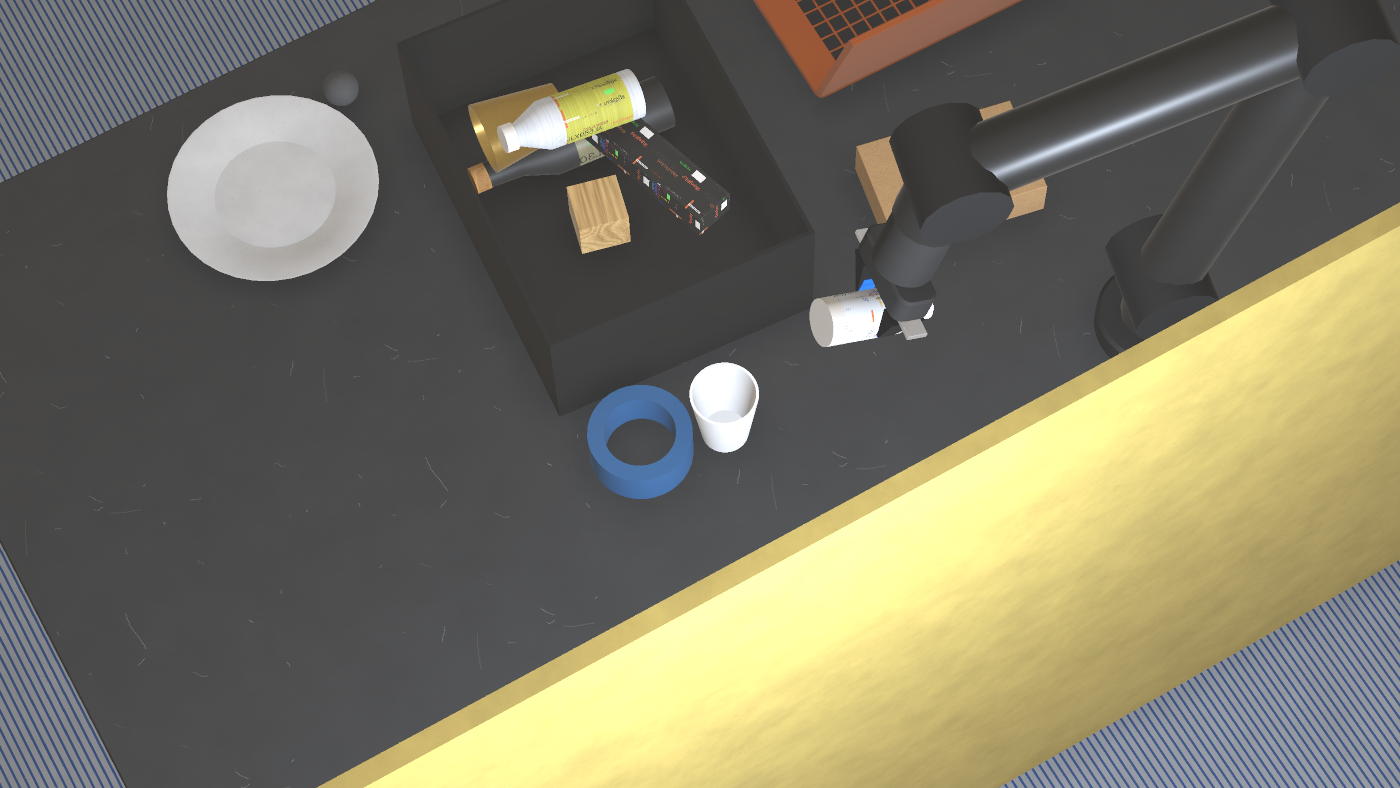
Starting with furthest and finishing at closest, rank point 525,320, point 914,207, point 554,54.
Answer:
point 554,54, point 525,320, point 914,207

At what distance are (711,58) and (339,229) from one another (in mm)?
453

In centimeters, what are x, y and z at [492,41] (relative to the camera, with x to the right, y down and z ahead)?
(-22.6, -38.4, 329.6)

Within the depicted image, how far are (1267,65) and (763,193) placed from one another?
2.223 ft

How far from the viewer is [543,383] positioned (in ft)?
10.608

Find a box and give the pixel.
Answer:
(664, 173)

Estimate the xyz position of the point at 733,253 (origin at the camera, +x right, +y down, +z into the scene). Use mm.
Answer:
(36, -153, 3296)

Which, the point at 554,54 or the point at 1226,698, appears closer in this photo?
the point at 554,54

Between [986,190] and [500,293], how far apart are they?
67.3 centimetres

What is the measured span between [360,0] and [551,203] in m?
1.024

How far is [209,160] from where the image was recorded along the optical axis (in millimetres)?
3350

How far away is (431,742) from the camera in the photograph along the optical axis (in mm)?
2573

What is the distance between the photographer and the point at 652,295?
327.6cm

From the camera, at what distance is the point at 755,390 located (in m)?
3.130

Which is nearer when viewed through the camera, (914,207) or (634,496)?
(914,207)

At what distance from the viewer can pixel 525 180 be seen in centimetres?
334.0

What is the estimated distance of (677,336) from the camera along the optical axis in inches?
125.24

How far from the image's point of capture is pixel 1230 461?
3102mm
